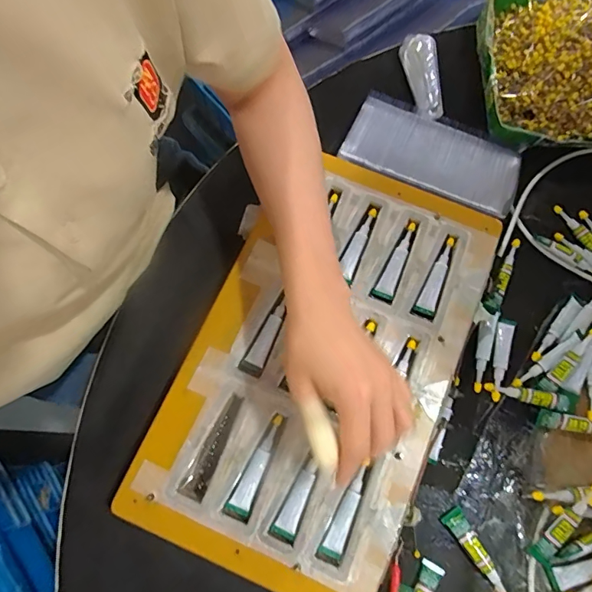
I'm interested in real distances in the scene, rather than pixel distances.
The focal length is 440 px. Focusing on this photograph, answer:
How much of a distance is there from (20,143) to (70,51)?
0.157 ft

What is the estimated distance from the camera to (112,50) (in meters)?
0.23

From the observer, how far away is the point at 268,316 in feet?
1.36

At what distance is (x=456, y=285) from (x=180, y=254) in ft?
0.95

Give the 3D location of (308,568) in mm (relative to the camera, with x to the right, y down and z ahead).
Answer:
(10, 219, 347)

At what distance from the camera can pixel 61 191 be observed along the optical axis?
230mm

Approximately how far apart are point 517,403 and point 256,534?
27.0 cm

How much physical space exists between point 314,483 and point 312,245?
0.20m

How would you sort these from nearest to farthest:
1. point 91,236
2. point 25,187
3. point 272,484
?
point 25,187 → point 91,236 → point 272,484

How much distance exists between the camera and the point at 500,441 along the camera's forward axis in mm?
410

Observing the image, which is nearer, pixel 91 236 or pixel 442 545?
pixel 91 236

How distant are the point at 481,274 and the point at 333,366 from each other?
0.21 meters

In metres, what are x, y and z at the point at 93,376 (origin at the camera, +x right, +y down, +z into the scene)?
(-0.203, 0.081, 0.450)

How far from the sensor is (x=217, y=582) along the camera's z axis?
382mm

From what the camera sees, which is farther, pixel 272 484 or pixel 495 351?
pixel 495 351

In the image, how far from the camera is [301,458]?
1.212ft

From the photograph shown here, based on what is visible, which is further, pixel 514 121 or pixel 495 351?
pixel 514 121

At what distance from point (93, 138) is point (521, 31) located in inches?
20.05

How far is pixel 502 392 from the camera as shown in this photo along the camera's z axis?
41.8 centimetres

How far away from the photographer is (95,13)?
216 mm

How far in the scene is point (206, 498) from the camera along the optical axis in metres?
0.37

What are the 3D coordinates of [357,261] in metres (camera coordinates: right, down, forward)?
(0.060, -0.033, 0.425)

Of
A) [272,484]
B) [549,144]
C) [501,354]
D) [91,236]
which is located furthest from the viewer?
[549,144]
